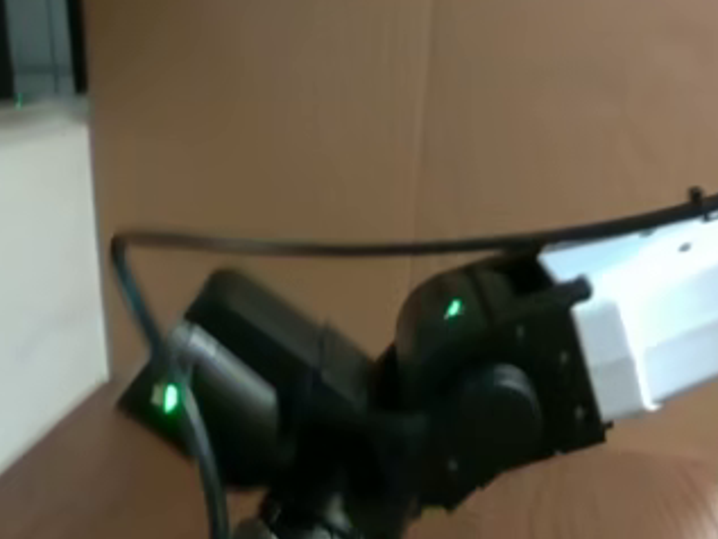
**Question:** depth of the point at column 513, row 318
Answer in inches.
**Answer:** 9.6 inches.

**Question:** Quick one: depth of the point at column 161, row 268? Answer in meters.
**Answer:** 0.960 meters.

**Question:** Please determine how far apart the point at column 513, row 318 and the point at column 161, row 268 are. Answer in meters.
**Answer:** 0.781 meters.

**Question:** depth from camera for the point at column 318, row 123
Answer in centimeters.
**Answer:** 87.6 centimeters.

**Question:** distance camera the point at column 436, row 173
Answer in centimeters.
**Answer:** 87.0 centimeters.

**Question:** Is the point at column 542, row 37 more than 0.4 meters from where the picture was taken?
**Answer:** Yes.

